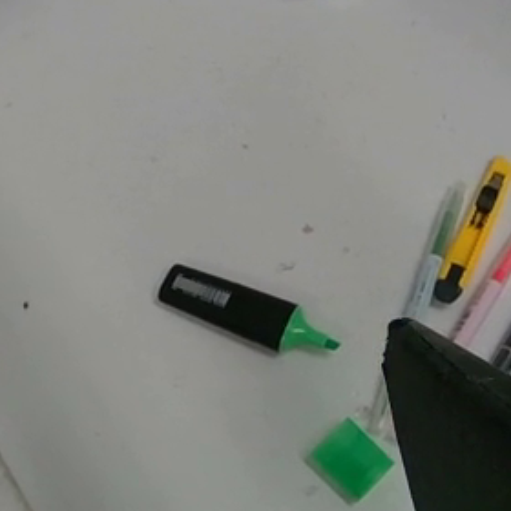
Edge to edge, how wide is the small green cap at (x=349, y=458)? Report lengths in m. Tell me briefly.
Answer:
roughly 0.031 m
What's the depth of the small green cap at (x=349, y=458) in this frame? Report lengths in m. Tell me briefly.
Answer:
Roughly 0.337 m.
